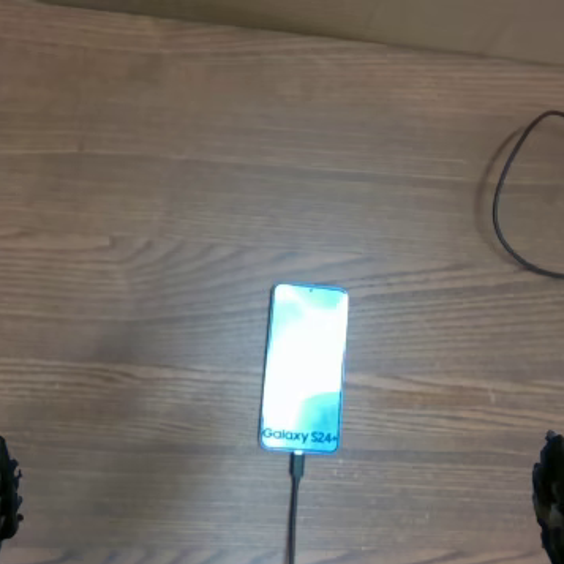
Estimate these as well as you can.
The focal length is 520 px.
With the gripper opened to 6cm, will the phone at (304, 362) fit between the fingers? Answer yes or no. No.
